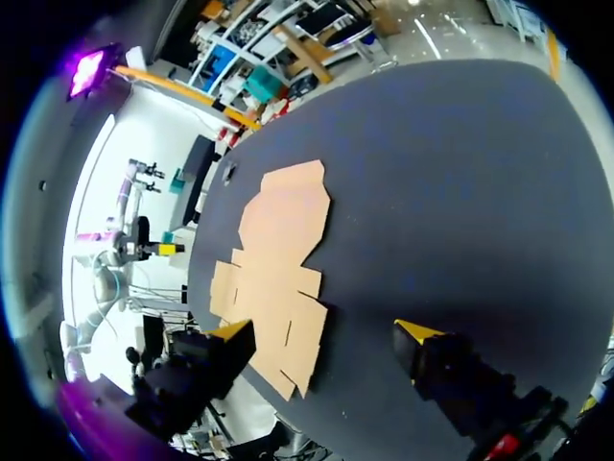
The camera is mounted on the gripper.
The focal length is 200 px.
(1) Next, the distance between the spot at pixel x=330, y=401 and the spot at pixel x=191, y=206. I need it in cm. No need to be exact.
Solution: ~144 cm
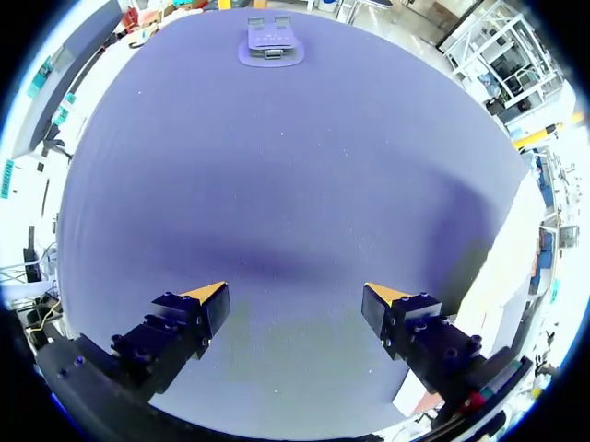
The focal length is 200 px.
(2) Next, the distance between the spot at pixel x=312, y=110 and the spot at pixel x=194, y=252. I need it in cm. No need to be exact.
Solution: ~17 cm
